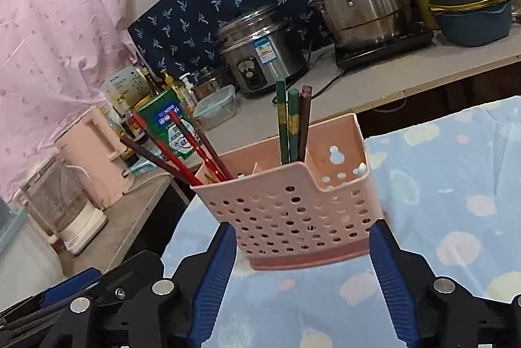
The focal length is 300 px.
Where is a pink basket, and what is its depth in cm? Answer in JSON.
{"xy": [296, 214], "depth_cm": 29.8}
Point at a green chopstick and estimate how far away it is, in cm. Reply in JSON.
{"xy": [294, 99], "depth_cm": 21.5}
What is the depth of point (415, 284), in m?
0.077
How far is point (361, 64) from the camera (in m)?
0.770
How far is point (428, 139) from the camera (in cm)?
44.0
